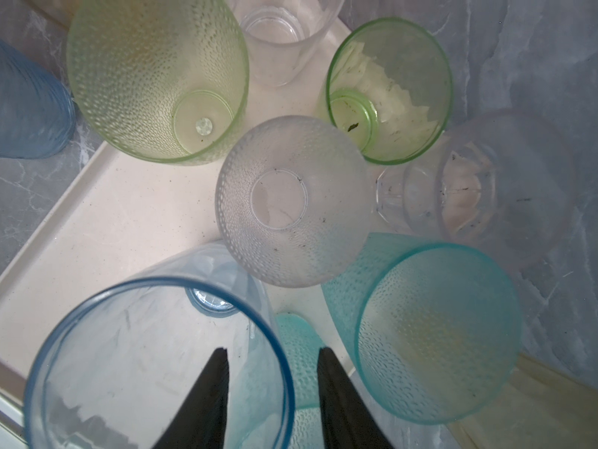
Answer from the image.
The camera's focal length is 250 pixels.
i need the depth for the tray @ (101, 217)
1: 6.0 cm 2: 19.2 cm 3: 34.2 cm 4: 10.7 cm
2
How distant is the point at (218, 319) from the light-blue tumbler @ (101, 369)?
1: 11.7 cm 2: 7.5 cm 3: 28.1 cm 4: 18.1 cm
1
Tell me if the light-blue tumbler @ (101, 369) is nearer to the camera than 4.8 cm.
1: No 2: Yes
1
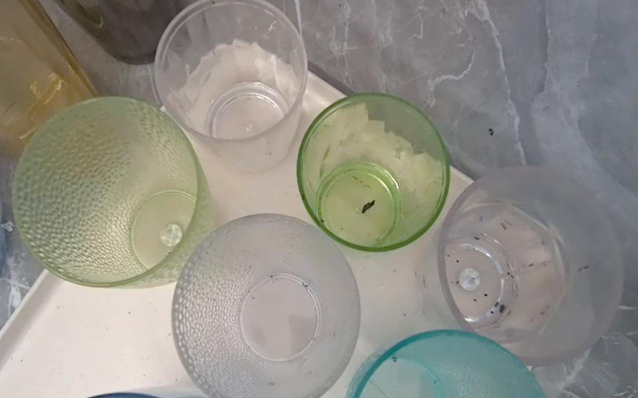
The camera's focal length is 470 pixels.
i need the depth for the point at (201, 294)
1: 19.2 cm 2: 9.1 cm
1
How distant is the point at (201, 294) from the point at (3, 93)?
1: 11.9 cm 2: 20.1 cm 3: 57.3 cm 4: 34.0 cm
1
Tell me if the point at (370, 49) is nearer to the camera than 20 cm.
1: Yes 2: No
2
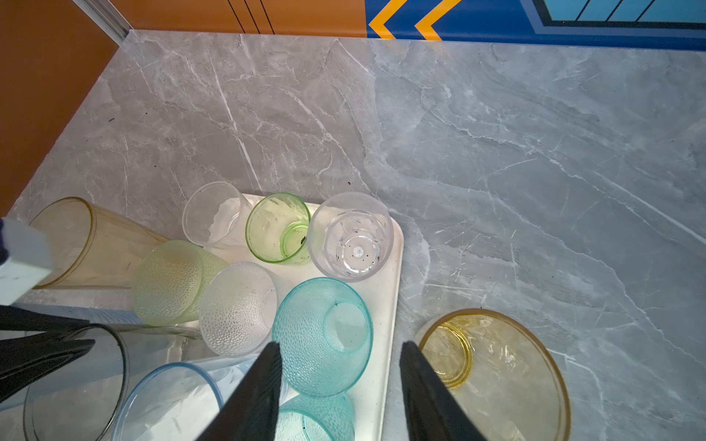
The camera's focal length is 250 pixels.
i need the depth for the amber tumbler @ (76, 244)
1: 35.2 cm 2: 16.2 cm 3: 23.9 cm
3
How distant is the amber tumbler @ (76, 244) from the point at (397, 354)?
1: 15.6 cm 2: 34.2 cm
2
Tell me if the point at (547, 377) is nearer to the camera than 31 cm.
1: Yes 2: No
1
